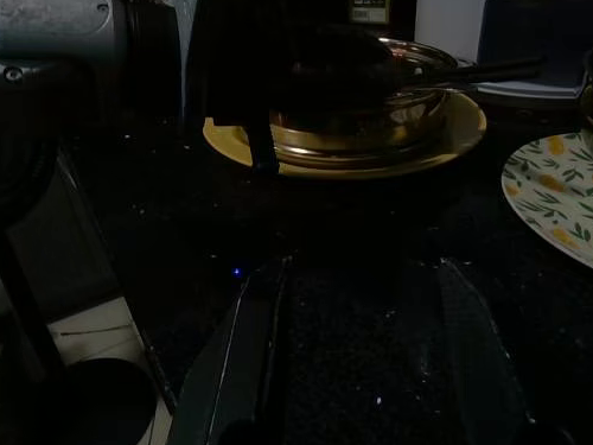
Depth estimate for the surface at [136, 290], please. Measure in mm.
241 millimetres.

In the actual world, the surface at [178, 175] is how far from the surface at [383, 148]? Measure in mm.
142 millimetres.

Find the depth of the surface at [486, 431]. Measure in mm.
76 millimetres.

Depth of the surface at [383, 148] from the viewer? Measure in mm.
308 millimetres.

the depth at the surface at [178, 175]? Measure in mm.
334 millimetres.

What's the camera's distance to the surface at [474, 96]? Measure in mm.
429 millimetres.

